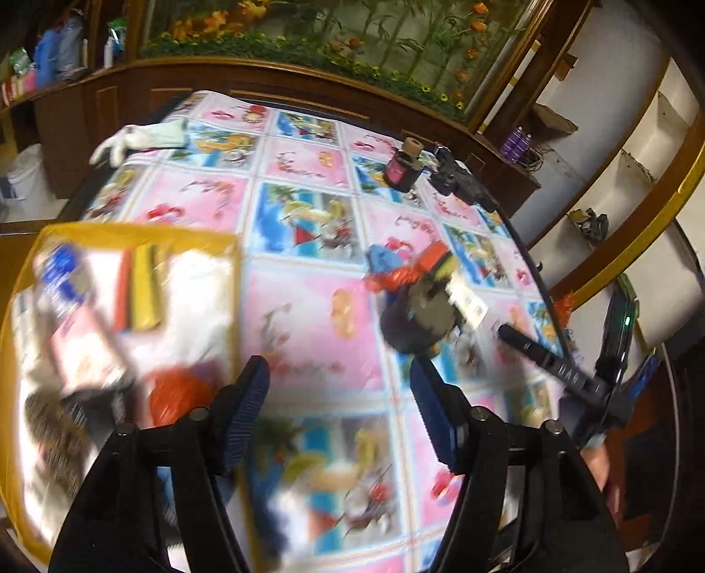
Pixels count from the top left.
> The yellow bin at (131, 233) closer than 470 millimetres to the lens?
yes
> For the log: distance between pixel (319, 422) and the yellow bin at (131, 233), in mm? Just the number.
234
> Please estimate how far pixel (222, 183) lies from pixel (431, 247). Measure in mm. Just the number.
290
> Which sits in front relative to the camera, pixel (194, 354) or pixel (250, 146)?
pixel (194, 354)
